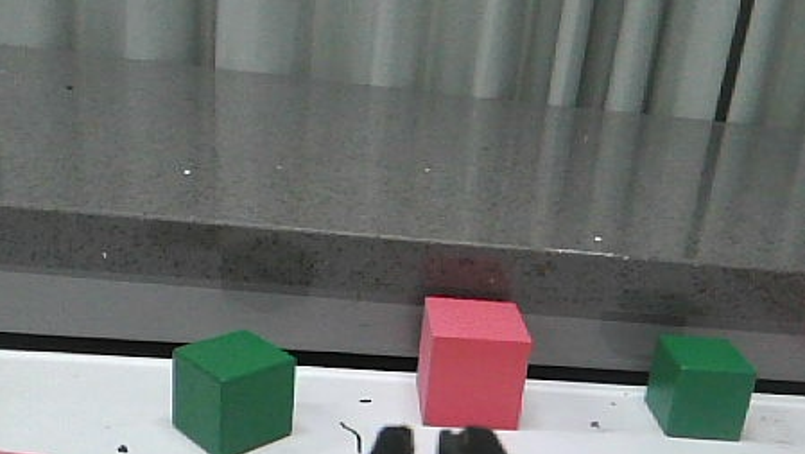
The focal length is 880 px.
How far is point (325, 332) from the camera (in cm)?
58.5
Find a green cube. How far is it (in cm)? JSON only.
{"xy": [235, 375], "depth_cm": 45.7}
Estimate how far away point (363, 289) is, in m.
0.568
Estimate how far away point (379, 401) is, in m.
0.549
